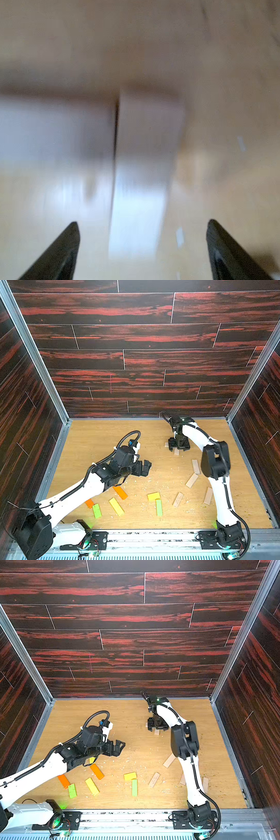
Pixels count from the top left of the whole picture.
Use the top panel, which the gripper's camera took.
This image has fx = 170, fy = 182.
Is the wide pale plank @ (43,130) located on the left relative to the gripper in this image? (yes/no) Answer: yes
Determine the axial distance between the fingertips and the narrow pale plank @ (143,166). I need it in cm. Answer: ~0.8 centimeters
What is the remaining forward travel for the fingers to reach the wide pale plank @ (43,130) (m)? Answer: ~0.005 meters
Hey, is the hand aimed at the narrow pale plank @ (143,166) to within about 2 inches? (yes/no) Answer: yes
